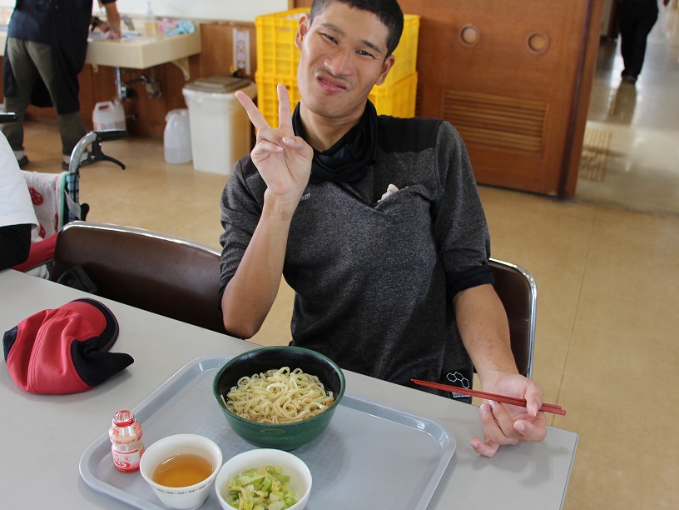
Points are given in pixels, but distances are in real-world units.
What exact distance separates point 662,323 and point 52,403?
2.39 metres

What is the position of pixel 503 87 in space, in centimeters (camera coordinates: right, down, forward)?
(94, -96, 375)

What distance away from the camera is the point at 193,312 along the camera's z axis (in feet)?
4.90

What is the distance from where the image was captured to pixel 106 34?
4.19 m

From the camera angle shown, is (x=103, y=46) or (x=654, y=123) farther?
(x=654, y=123)

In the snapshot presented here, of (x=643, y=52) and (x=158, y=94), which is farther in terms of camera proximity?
(x=643, y=52)

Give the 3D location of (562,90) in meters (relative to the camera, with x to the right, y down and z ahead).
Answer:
(1.24, -0.91, 3.62)

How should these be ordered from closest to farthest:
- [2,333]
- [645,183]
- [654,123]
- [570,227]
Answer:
1. [2,333]
2. [570,227]
3. [645,183]
4. [654,123]

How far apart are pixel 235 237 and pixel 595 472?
1.30 m

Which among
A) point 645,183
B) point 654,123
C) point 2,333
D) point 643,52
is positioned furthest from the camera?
point 643,52

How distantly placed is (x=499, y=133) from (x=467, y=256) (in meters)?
2.72

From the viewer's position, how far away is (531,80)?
3.67 metres

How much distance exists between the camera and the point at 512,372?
1.17m

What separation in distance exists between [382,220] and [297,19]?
256 cm

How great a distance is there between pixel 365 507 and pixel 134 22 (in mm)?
4282

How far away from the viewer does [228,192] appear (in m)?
1.37

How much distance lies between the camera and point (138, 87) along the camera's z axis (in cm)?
473

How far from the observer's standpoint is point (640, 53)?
685cm

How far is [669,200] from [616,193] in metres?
0.30

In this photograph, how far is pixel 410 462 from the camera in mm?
954

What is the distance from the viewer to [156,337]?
1.23 m

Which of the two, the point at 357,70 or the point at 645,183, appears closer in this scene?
the point at 357,70

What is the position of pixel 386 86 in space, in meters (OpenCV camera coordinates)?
(0.25, -0.88, 3.43)
